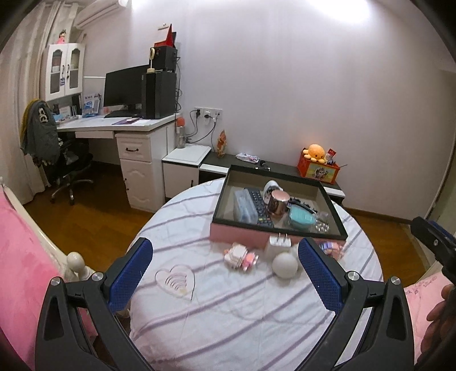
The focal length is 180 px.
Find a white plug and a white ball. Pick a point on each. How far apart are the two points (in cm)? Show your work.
White plug: pixel (278, 243), depth ~ 28.3 cm
White ball: pixel (285, 264), depth ~ 25.8 cm
Gap across the image ~ 3.2 cm
Depth gap = 28.3 - 25.8 = 2.5 cm
Distance = sqrt(gap across the image**2 + depth gap**2) = sqrt(3.2**2 + 2.5**2) = 4.1 cm
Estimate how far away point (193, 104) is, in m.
1.386
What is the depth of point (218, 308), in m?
0.213
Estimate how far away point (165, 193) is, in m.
1.436
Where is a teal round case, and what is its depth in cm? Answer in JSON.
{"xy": [302, 218], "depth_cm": 35.5}
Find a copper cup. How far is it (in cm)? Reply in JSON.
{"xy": [278, 203], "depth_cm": 38.0}
